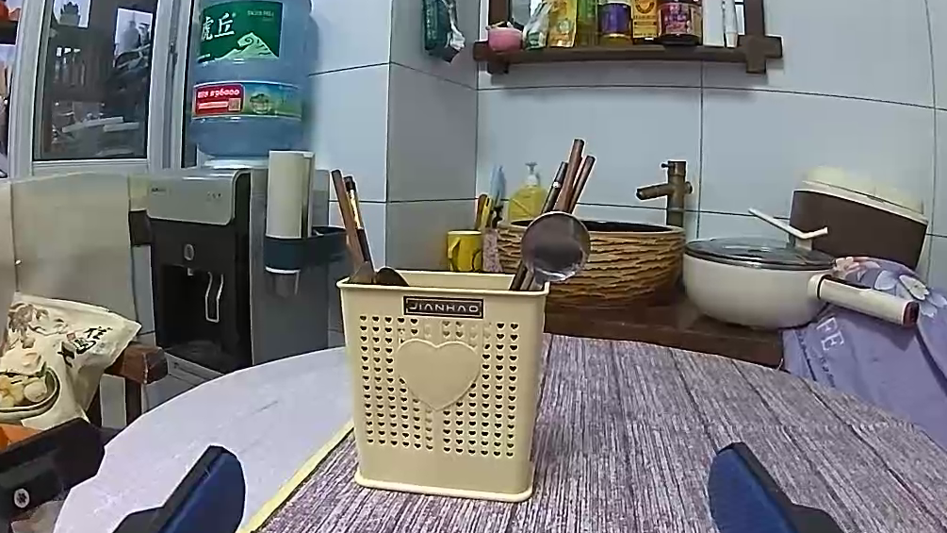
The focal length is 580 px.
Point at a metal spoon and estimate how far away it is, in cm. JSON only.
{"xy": [556, 243], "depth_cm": 38.7}
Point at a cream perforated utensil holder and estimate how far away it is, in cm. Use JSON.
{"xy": [446, 354], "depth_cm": 38.5}
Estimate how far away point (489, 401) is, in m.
0.389
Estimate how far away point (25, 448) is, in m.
0.119
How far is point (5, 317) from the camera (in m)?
0.877
